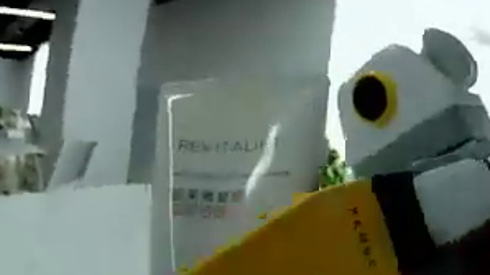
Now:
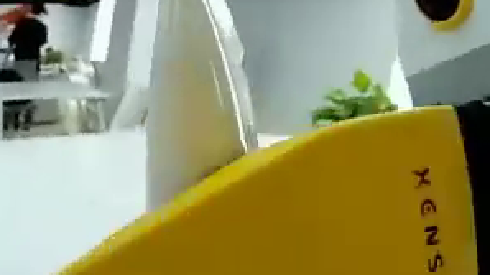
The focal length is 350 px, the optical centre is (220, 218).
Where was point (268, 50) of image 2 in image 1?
hidden
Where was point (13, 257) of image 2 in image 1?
out of view
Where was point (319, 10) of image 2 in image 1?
[248, 53]
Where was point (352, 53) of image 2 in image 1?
hidden
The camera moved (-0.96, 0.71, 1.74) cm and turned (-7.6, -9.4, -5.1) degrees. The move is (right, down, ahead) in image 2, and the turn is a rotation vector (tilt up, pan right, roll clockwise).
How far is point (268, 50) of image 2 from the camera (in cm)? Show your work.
In image 1: hidden, so can't triangulate
Depth ≈ 320.4 cm
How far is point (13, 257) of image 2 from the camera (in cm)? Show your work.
In image 1: out of view, so can't triangulate
Depth ≈ 44.9 cm
